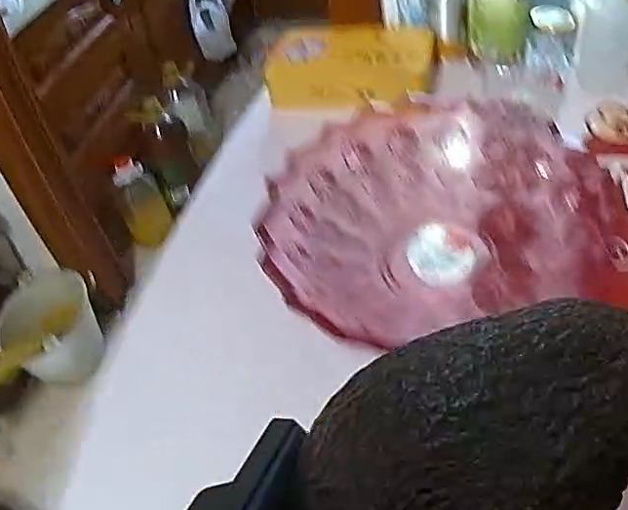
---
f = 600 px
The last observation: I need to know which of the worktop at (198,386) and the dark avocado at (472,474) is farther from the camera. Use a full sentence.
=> Between the worktop at (198,386) and the dark avocado at (472,474), the more distant from the lens is the worktop.
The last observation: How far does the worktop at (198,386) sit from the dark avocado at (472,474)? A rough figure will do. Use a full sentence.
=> Measured point to point, the dark avocado at (472,474) and the worktop at (198,386) are 40 centimeters apart.
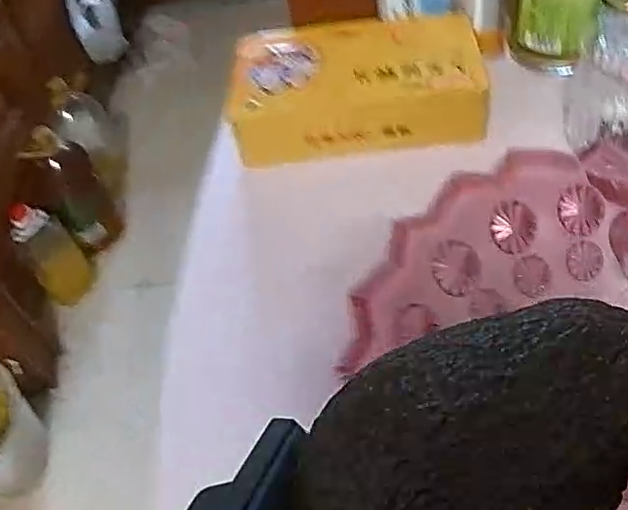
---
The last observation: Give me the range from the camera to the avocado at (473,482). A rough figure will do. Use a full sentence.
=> The camera is separated from the avocado at (473,482) by 8 centimeters.
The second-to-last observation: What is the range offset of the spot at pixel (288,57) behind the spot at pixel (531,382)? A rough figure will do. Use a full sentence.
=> Relative to the spot at pixel (531,382), the spot at pixel (288,57) is further back by 58 centimeters.
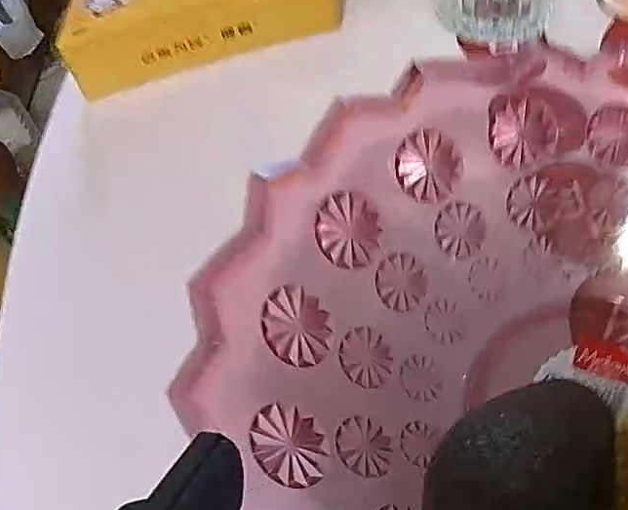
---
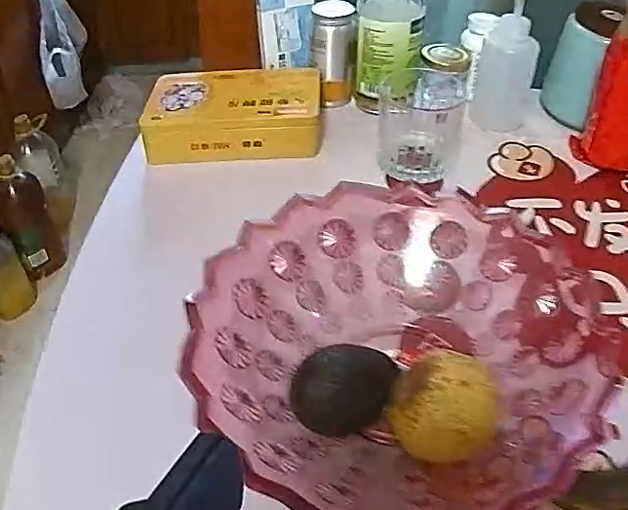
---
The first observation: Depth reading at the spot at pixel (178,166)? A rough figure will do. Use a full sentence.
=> The camera sees the spot at pixel (178,166) at a depth of 164 centimeters.
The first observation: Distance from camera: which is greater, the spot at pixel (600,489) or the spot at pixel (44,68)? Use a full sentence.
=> Of the spot at pixel (600,489) and the spot at pixel (44,68), the more remote from the camera is the spot at pixel (44,68).
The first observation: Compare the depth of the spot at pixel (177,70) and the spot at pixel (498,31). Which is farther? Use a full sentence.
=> Checking the spot at pixel (177,70) against the spot at pixel (498,31), the farther from the camera turns out to be the spot at pixel (177,70).
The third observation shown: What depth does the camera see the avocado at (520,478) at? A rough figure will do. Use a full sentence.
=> The distance from the camera to the avocado at (520,478) is 15 centimeters.
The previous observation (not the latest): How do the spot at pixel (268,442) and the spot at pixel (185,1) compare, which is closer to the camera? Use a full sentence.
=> Comparing the spot at pixel (268,442) with the spot at pixel (185,1), the nearer to the camera is the spot at pixel (268,442).
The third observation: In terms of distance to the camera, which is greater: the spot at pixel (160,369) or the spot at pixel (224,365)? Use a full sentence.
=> In terms of distance to the camera, between the spot at pixel (160,369) and the spot at pixel (224,365) the larger belongs to the spot at pixel (160,369).
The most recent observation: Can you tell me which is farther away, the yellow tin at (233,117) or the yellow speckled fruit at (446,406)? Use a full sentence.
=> Between the yellow tin at (233,117) and the yellow speckled fruit at (446,406), the more distant from the lens is the yellow tin.
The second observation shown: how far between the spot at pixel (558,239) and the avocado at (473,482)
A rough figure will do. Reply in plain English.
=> Straight-line distance, the spot at pixel (558,239) to the avocado at (473,482): 31 centimeters.
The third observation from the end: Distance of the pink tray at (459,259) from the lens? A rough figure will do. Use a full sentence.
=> The pink tray at (459,259) lies at roughly 36 centimeters from the camera.
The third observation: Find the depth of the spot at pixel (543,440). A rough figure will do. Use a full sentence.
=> From where the picture was taken, the spot at pixel (543,440) is about 16 centimeters away.
